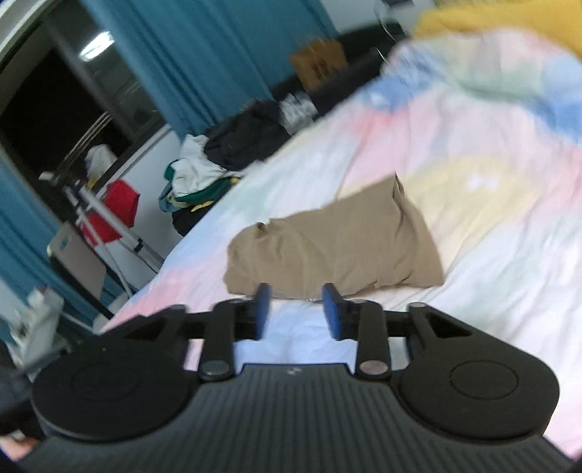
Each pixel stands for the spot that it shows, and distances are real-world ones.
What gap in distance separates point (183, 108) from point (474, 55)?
1459mm

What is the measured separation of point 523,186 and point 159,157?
1.74m

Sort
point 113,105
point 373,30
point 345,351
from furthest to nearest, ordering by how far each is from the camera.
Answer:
point 113,105 → point 373,30 → point 345,351

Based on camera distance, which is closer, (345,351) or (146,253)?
(345,351)

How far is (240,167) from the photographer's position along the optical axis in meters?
1.17

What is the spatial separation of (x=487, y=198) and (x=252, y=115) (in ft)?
3.62

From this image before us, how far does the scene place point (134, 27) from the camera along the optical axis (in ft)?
3.34

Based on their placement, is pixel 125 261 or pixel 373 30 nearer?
pixel 373 30

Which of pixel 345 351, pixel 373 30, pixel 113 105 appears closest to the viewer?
pixel 345 351

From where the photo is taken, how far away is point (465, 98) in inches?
17.46

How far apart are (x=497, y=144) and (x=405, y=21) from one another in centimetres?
119.9

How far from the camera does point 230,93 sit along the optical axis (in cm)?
145.2

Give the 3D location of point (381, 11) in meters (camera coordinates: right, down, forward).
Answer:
(0.479, -1.203, 1.092)

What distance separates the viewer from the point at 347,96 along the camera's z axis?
3.303 ft

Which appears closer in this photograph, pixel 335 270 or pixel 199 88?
pixel 335 270

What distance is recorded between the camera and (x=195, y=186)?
1164 millimetres

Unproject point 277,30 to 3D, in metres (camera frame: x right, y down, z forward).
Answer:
(-0.114, -1.235, 1.368)

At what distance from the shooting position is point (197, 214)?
1253 mm

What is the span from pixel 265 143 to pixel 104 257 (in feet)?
3.76

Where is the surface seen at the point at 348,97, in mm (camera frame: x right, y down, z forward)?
(218, -533, 1009)

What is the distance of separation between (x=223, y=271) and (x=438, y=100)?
0.59m

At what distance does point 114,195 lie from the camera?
116.5cm

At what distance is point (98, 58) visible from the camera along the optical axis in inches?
44.60
